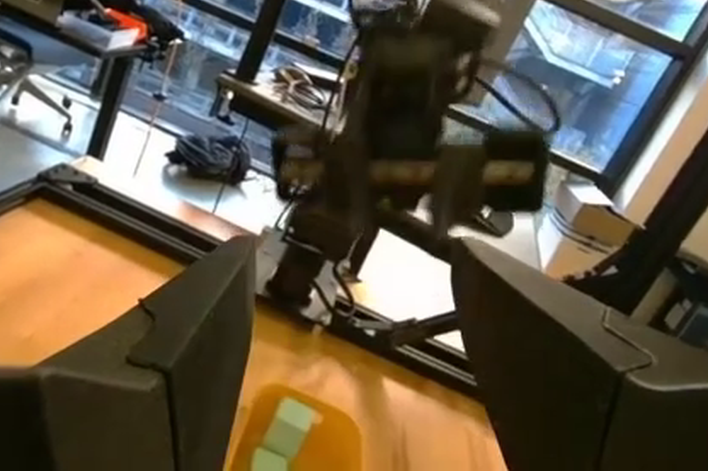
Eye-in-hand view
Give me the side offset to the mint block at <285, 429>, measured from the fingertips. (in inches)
left: 1.0 inches
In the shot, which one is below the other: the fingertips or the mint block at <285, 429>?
the mint block at <285, 429>
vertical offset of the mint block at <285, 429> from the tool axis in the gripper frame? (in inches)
down: 12.2 inches
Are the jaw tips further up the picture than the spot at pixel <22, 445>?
yes
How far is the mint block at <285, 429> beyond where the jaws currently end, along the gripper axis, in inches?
approx. 10.4 inches
